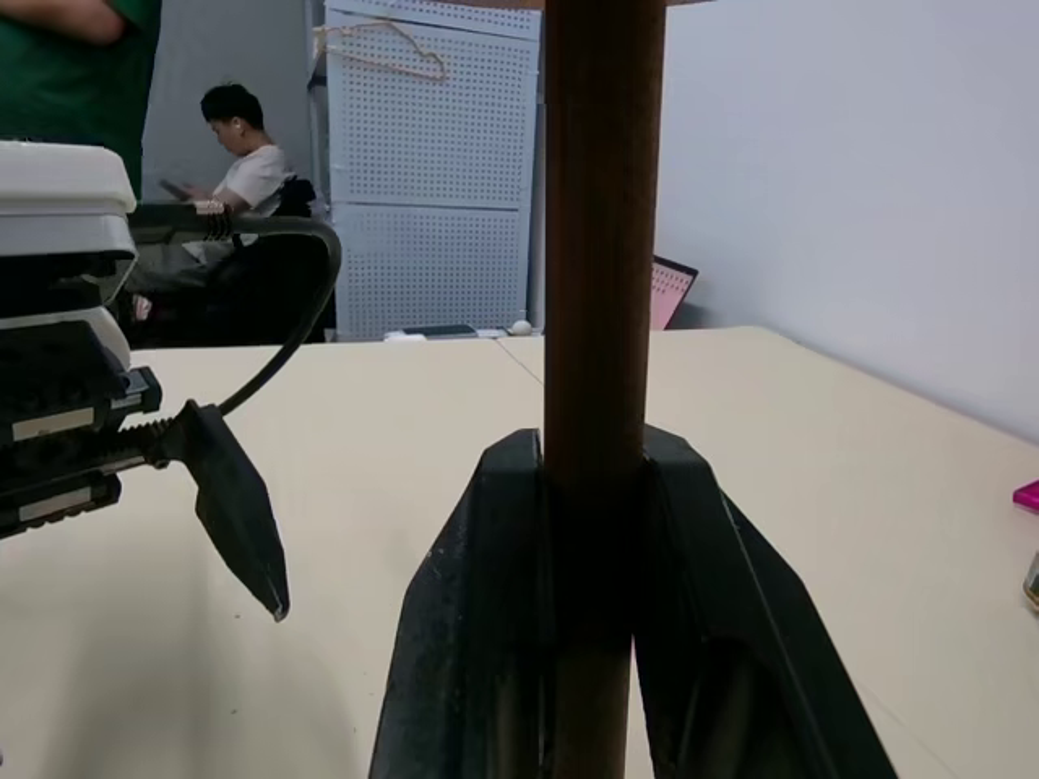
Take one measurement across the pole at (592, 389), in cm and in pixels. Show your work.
Physical size: about 1.1 cm
Opposite edges: (546, 389), (645, 389)
Apparent size = 645 - 546 = 99 px
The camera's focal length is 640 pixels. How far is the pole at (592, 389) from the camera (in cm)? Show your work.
Depth = focal length * physical size / apparent size = 640 * 1.1 / 99 = 7.1 cm
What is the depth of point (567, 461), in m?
0.074
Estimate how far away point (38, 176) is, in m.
0.139
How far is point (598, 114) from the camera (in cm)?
6.6
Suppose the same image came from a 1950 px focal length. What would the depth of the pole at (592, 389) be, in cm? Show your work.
Depth = focal length * physical size / apparent size = 1950 * 1.1 / 99 = 21.7 cm
